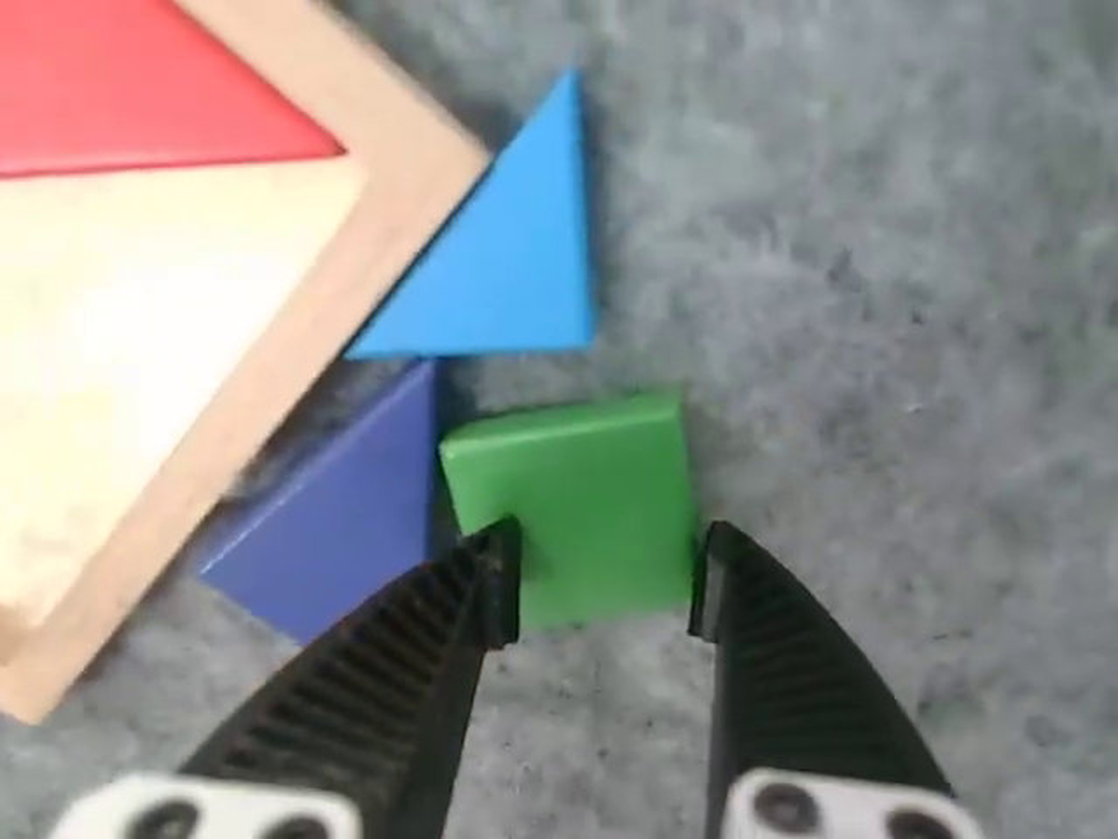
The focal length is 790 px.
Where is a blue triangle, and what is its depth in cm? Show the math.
Location: (509, 263)
Opposite edges: (458, 211), (595, 317)
Size in pixels = sqrt((595 - 458)**2 + (317 - 211)**2) = 173 px
Real size ~ 2.2 cm
Depth = focal length * real size / size in pixels = 790 * 2.2 / 173 = 10.0 cm
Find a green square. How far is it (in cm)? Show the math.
Location: (577, 499)
Opposite edges: (460, 529), (690, 497)
Size in pixels = sqrt((690 - 460)**2 + (529 - 497)**2) = 232 px
Real size ~ 3.4 cm
Depth = focal length * real size / size in pixels = 790 * 3.4 / 232 = 11.6 cm
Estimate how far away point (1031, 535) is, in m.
0.13
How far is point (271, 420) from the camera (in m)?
0.11
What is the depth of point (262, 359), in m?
0.10
